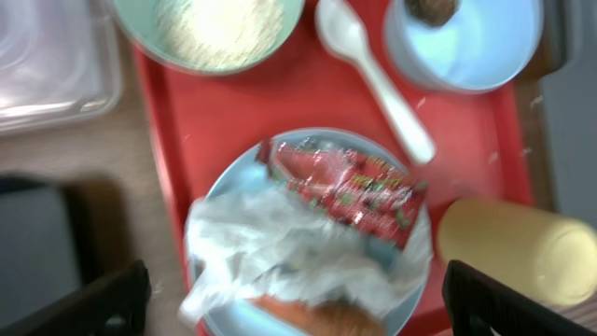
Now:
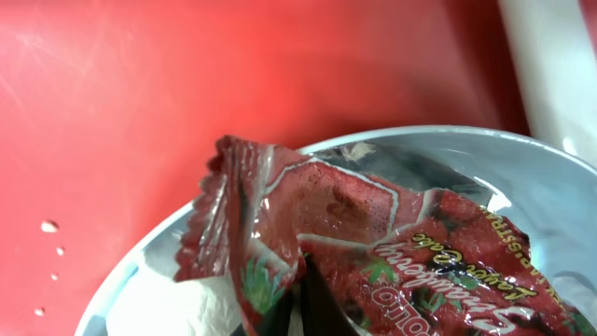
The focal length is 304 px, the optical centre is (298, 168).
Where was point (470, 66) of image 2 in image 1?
[379, 115]
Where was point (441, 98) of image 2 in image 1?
[372, 124]
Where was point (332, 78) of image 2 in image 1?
[336, 117]
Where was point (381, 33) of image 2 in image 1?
[350, 104]
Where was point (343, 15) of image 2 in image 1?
[339, 99]
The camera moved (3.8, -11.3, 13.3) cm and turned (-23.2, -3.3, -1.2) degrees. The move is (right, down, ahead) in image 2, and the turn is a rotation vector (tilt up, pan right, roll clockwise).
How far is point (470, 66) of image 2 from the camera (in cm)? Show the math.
Same point in image 1: (379, 115)
Lens distortion: small
Corrected for the turn = (379, 115) rotated by (23.2, 3.3, 1.2) degrees = (417, -30)
Shift in y = -30 − 66 = -96 px
Pixels from centre = -30 − 168 = -198 px
Depth = (focal length × move down − pixels from centre × move ahead) / shift = (304 × (-11.3) − (-198) × 13.3) / (-96) = (-3435.2 − (-2633.4)) / (-96) = -801.8 / (-96) = 8.4 cm
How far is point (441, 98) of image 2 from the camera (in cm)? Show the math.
Same point in image 1: (372, 124)
Lens distortion: small
Corrected for the turn = (372, 124) rotated by (23.2, 3.3, 1.2) degrees = (407, -18)
Shift in y = -18 − 98 = -116 px
Pixels from centre = -18 − 168 = -186 px
Depth = (focal length × move down − pixels from centre × move ahead) / shift = (304 × (-11.3) − (-186) × 13.3) / (-116) = (-3435.2 − (-2473.8)) / (-116) = -961.4 / (-116) = 8.3 cm
